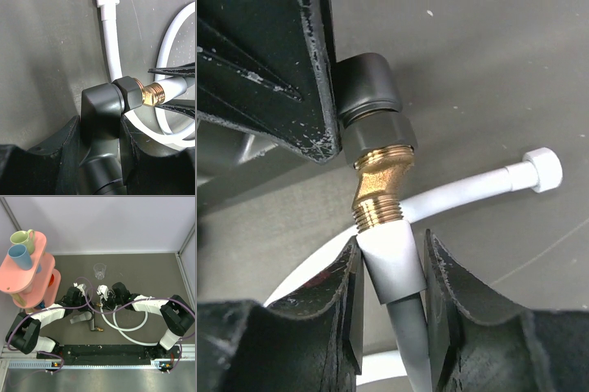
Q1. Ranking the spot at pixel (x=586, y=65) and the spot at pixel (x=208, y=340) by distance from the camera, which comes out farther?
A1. spot at pixel (x=586, y=65)

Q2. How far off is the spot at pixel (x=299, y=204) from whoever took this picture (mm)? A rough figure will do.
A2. 201

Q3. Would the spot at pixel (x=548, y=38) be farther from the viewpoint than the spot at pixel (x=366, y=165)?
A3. Yes

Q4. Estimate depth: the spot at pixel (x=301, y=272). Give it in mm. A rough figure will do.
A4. 185

